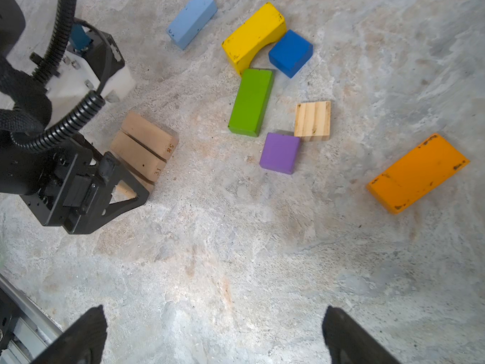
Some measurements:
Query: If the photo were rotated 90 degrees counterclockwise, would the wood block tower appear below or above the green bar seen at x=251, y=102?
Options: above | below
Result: below
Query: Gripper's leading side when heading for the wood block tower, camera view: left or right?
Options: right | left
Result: left
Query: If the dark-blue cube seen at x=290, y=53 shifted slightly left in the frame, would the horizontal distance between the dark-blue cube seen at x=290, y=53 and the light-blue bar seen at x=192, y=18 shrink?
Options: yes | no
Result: yes
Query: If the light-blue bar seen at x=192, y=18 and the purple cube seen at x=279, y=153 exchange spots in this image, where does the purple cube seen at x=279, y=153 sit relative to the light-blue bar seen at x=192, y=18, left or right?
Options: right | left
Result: left
